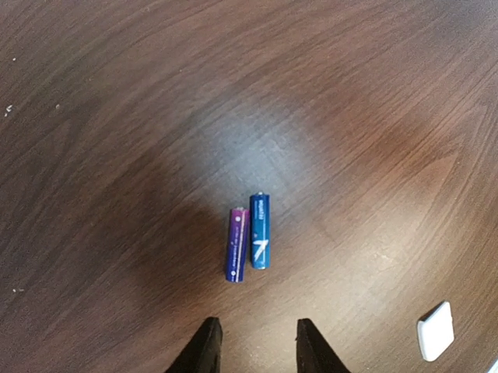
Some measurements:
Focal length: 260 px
forward reach from fingertips to the blue battery at (260, 201) ... 7 centimetres
in-plane offset from the gripper's centerline to the blue battery at (260, 201) ... Right 0 centimetres; up 2 centimetres
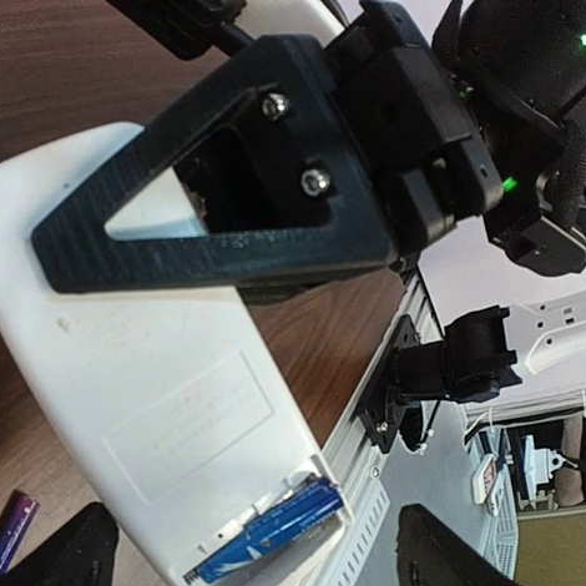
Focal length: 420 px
forward reach from fingertips to the blue battery at (319, 499) ... 1 centimetre
